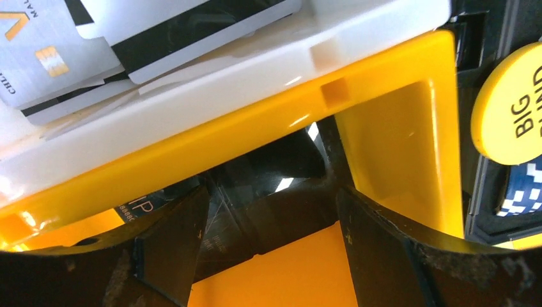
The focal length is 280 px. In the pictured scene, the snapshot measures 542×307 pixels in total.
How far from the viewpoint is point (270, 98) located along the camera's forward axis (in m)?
0.070

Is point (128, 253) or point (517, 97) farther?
point (517, 97)

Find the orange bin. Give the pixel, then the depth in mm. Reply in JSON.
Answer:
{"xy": [396, 128], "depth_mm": 95}

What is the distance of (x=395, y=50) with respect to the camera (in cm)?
7.1

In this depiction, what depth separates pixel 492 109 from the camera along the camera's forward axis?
0.107m

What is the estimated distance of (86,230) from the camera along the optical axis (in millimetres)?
137

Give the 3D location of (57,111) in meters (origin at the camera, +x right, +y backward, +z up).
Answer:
(-0.102, -0.128, 0.021)

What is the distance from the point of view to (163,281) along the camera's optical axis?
9.0 cm

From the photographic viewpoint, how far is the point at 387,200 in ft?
0.427

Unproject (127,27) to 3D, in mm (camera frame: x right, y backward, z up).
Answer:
(-62, -117, 55)

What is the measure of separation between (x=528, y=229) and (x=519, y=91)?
0.278ft

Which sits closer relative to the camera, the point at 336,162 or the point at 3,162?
the point at 3,162

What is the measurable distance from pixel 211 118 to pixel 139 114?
0.017 m

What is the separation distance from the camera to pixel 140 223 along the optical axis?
9.1cm

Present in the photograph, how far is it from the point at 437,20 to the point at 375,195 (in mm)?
91

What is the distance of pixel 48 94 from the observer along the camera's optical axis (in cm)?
12.2

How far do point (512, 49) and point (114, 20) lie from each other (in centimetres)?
16.0

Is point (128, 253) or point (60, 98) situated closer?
point (128, 253)
